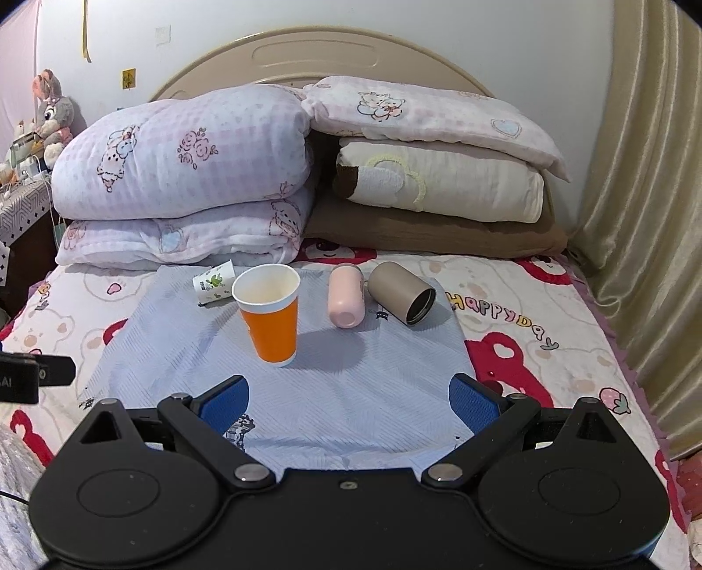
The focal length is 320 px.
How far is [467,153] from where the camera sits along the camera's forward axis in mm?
628

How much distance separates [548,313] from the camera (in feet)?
2.038

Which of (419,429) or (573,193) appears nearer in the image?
(419,429)

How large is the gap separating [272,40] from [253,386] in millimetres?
1009

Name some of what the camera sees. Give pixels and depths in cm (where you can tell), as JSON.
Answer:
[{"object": "tan cup", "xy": [402, 292], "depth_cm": 52.8}, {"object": "curtain", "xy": [645, 176]}, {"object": "pink cup", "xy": [345, 296], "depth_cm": 52.4}, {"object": "orange paper cup", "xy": [272, 314], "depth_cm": 39.9}, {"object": "light blue cloth", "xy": [351, 386], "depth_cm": 45.8}]

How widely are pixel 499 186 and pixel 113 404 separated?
0.749 metres

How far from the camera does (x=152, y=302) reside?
57.0cm

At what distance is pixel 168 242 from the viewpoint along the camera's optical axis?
0.625m

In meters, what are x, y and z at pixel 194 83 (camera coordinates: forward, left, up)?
(0.843, 0.526, 0.761)

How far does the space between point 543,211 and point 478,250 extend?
8.01 inches

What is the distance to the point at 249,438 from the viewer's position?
37.9cm

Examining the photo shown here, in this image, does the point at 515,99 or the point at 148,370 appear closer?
the point at 148,370

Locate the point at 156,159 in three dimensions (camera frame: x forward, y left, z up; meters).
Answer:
(0.508, 0.367, 0.280)

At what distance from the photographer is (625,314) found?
31.76 inches

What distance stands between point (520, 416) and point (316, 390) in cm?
39.3

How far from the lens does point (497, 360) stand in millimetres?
533

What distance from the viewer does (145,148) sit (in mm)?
502
